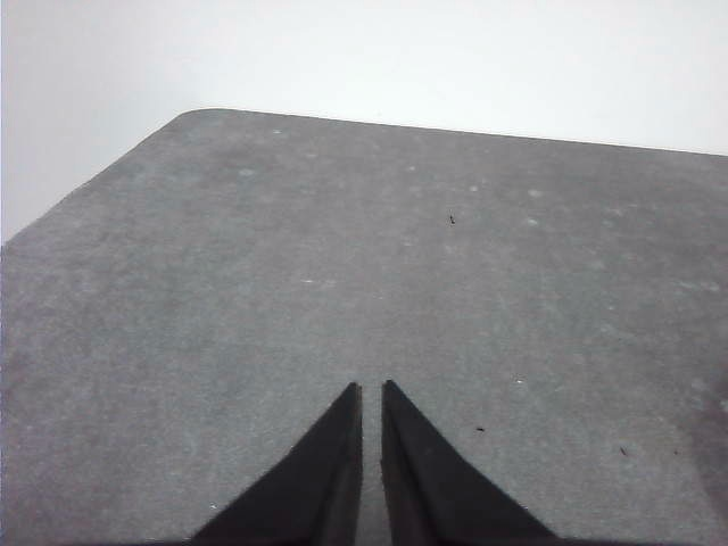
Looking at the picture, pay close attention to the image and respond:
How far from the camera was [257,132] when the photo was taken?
656mm

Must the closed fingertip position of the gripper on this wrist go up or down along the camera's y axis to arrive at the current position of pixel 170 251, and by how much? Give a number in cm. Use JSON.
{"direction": "up", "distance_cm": 4.6}

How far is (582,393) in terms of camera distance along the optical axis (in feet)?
0.983

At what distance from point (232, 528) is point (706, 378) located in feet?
1.100

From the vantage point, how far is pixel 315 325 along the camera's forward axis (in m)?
0.335

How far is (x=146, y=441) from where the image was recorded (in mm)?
251

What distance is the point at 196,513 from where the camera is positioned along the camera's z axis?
22.2cm

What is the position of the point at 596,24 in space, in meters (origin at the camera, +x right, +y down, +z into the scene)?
(0.273, -0.304, 0.632)

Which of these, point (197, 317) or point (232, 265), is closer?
point (197, 317)

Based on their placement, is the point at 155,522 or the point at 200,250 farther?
the point at 200,250

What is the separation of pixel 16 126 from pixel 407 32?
0.569 meters

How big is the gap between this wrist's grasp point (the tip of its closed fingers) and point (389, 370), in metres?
0.183

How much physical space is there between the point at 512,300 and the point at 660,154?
46.1cm

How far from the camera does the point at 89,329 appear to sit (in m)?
0.318

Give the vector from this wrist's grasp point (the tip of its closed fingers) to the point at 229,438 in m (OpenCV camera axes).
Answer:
(-0.072, 0.052, 0.132)

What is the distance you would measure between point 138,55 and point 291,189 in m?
0.350

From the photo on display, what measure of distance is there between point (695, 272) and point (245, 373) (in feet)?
1.205

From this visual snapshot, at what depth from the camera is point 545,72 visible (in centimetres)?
66.6

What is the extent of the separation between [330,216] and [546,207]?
21.8cm

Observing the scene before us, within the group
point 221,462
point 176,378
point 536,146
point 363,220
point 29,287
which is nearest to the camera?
point 221,462

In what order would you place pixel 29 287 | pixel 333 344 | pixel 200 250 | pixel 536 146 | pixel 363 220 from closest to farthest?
pixel 333 344
pixel 29 287
pixel 200 250
pixel 363 220
pixel 536 146

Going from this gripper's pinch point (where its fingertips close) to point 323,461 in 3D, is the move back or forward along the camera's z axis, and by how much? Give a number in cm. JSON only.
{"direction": "back", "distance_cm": 3.7}

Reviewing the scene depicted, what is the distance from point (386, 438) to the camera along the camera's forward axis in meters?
0.104

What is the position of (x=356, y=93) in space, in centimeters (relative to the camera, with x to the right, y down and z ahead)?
(-2.2, -24.2, 69.6)

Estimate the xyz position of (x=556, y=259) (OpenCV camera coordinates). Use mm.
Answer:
(153, -11, 430)

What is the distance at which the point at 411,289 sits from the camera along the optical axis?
377mm
